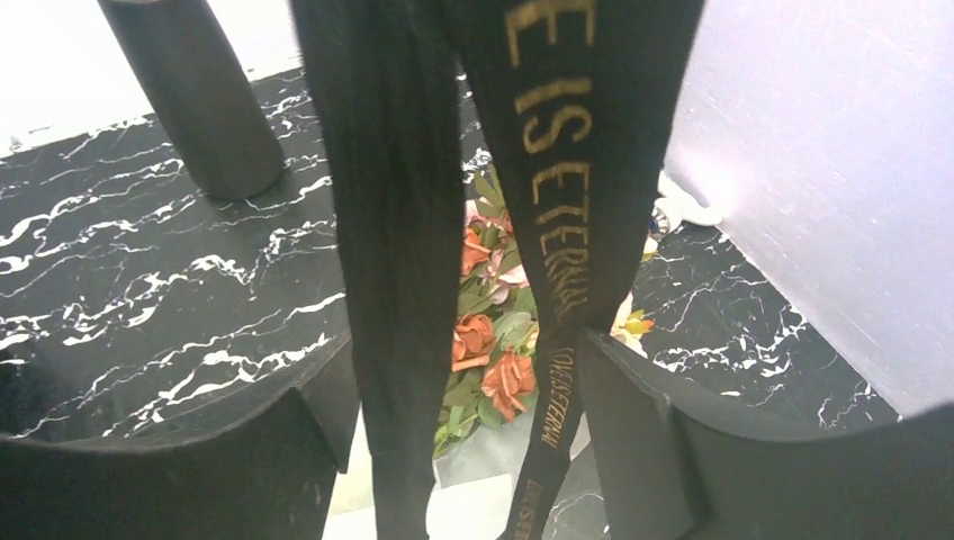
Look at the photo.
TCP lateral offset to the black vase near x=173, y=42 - 23.4 centimetres left
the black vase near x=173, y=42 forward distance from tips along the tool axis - 30.6 centimetres
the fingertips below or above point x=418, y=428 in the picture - above
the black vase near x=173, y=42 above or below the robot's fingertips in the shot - above
